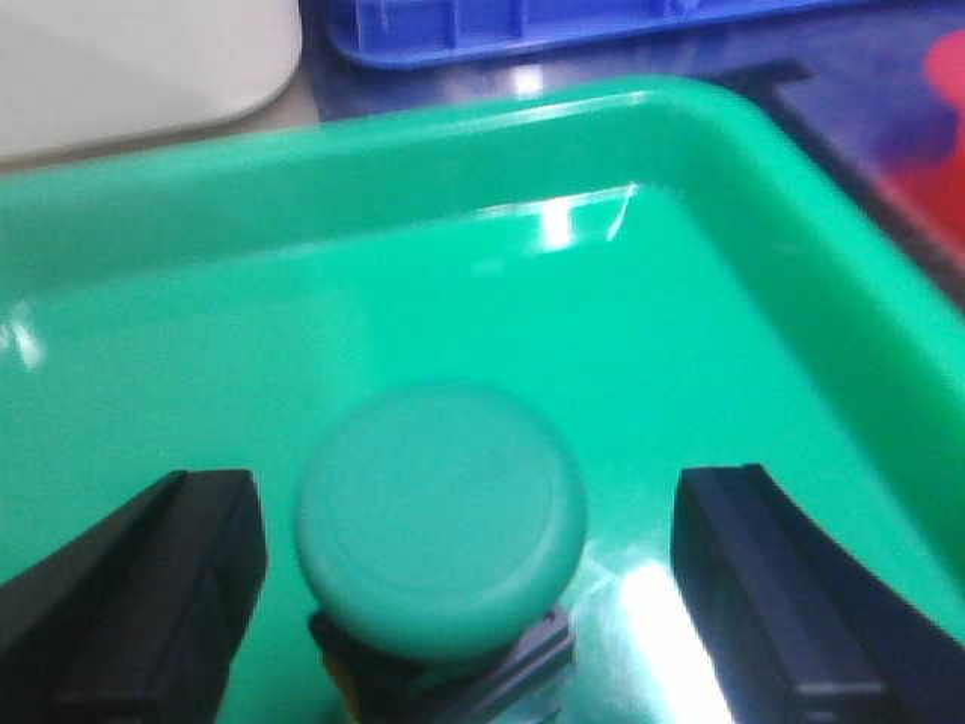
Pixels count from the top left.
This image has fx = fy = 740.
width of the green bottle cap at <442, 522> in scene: 3.6 cm
